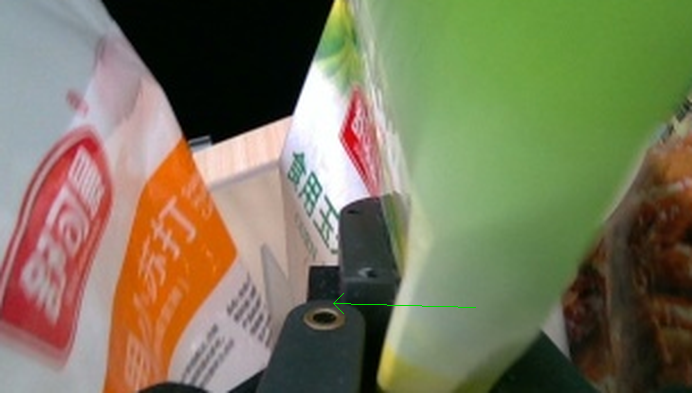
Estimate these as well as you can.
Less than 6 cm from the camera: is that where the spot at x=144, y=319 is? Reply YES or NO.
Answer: NO
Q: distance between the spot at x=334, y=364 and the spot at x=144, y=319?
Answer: 8.5 cm
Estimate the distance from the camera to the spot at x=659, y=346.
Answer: 14.0 cm
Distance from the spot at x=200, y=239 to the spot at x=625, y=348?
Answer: 14.0 cm
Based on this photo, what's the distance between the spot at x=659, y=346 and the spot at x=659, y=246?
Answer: 3.0 cm
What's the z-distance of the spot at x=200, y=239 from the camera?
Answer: 14.6 cm
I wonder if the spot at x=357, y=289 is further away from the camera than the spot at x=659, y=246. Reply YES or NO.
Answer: NO
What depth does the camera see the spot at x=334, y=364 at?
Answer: 6.1 cm
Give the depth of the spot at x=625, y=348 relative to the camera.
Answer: 16.1 cm
